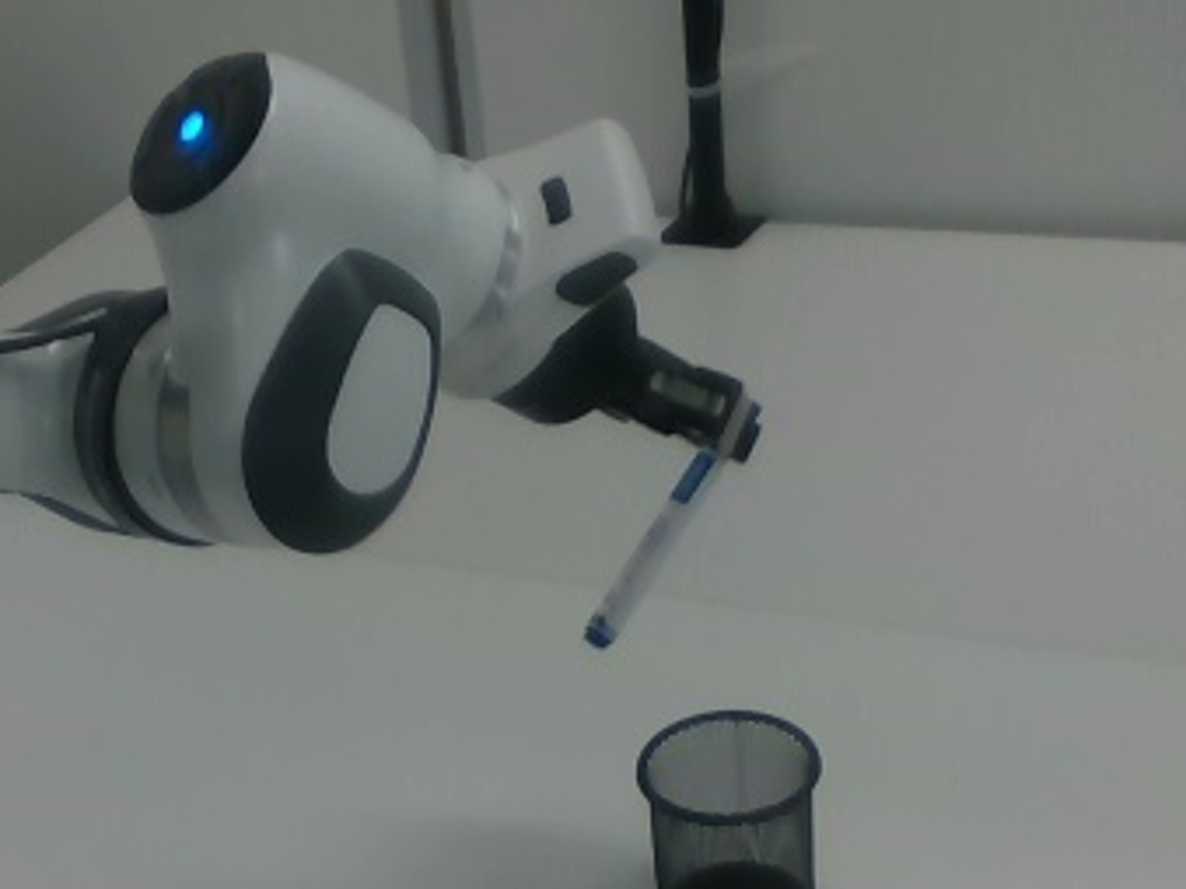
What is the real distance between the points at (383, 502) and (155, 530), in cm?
10.2
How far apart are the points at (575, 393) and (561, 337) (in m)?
0.030
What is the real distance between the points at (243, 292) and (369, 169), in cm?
6.7
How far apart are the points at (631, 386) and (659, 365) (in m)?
0.017
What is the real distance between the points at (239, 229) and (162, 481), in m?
0.103
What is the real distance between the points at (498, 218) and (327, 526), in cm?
14.7
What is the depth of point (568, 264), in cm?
83.3
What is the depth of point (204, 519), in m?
0.805
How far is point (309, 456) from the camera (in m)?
0.769
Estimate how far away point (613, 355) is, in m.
0.903
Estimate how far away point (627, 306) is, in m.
0.909
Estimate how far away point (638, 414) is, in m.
0.952
